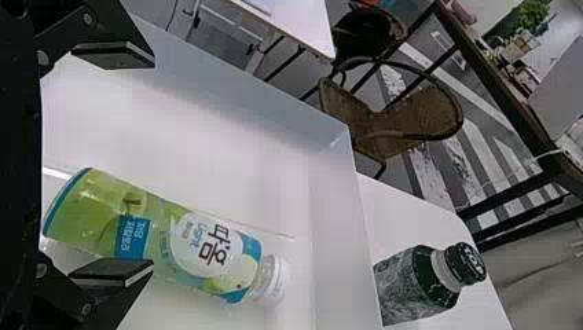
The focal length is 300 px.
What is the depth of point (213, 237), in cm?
22.1
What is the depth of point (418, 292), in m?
0.294
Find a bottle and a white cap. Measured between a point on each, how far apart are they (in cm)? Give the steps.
Bottle: at (421, 277), depth ≈ 29.5 cm
White cap: at (272, 281), depth ≈ 23.5 cm
Difference across the image ≈ 14.5 cm
Depth difference = 29.5 − 23.5 = 6.0 cm
Straight-line distance = √(difference across the image² + depth difference²) = √(14.5² + 6.0²) = 15.7 cm
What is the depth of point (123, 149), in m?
0.290
